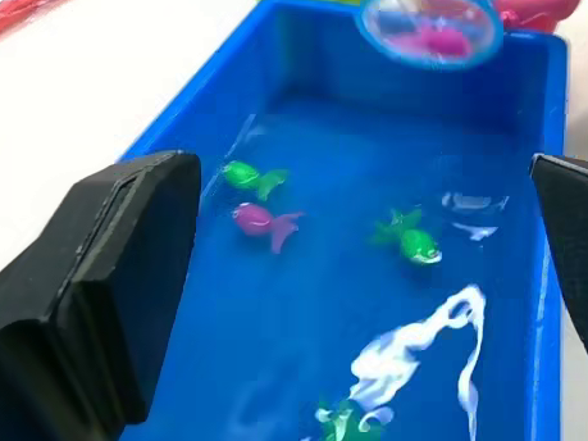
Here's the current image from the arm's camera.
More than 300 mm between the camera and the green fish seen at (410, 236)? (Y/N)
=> N
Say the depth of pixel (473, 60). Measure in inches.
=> Roughly 9.2 in
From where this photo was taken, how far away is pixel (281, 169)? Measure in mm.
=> Roughly 292 mm
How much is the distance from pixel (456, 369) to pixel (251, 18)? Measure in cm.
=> Roughly 22.7 cm
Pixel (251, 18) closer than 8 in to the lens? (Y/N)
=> N
